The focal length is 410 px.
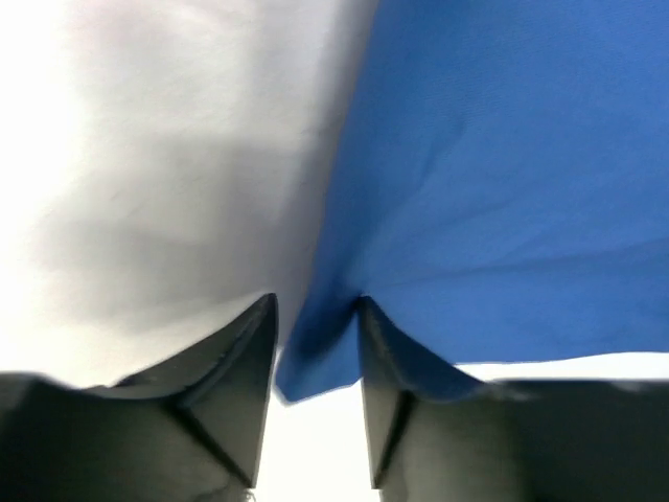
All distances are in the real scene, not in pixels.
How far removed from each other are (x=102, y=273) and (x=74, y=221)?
0.02m

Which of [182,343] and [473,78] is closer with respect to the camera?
[473,78]

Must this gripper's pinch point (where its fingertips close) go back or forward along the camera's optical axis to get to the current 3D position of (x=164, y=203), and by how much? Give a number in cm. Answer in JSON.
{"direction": "back", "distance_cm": 2.4}

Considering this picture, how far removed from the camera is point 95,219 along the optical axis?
0.392 ft

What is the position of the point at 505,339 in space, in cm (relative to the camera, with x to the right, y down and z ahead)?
(8.3, 4.0, 19.5)

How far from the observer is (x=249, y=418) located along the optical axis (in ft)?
0.33

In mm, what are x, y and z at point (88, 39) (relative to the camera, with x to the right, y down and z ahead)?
(-59, -53, 99)

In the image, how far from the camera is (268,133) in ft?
0.42

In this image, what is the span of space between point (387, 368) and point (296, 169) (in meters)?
0.08

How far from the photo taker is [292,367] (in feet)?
0.54

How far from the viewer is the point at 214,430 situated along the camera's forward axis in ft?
0.24

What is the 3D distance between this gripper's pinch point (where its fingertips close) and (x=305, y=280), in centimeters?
1.6

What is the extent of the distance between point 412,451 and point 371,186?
101 mm

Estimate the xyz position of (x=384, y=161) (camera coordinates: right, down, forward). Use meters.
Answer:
(0.017, -0.032, 0.138)

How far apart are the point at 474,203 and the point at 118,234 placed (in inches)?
4.77

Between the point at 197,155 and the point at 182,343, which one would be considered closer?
the point at 197,155

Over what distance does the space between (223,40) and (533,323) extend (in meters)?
0.18

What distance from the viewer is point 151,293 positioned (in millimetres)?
139

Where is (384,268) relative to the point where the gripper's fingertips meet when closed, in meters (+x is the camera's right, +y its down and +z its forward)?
(0.025, -0.012, 0.008)

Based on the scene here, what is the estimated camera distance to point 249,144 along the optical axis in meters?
0.13

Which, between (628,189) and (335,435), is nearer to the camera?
(628,189)

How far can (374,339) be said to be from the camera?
10.1cm

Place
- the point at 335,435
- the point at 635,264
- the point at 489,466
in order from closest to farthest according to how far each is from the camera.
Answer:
the point at 489,466
the point at 635,264
the point at 335,435

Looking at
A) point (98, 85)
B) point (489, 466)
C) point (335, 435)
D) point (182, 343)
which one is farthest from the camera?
point (335, 435)

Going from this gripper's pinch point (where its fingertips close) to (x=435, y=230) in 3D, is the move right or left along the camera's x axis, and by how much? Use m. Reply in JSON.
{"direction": "right", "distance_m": 0.044}

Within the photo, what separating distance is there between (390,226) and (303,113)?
1.94 inches

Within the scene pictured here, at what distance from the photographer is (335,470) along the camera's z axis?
247 mm
